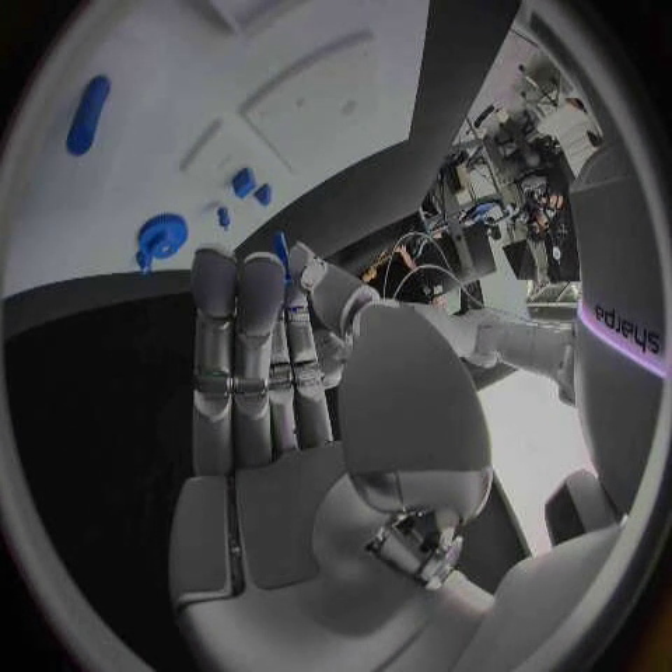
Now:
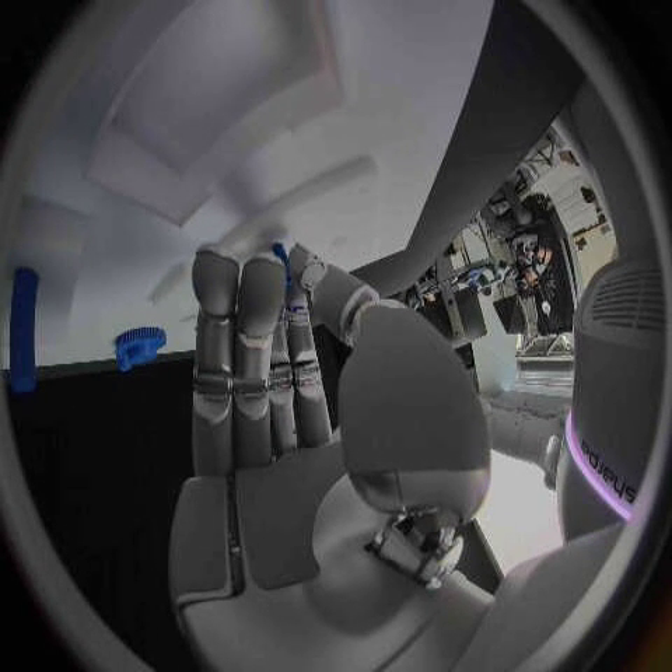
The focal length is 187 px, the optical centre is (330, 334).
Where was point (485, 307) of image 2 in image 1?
[495, 249]
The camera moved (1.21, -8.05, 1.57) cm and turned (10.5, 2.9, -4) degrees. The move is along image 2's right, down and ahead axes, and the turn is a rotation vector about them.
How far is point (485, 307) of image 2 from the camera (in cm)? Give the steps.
Match in image 1: (495, 249)
Lens distortion: too large to triangulate
Depth ≈ 251.5 cm
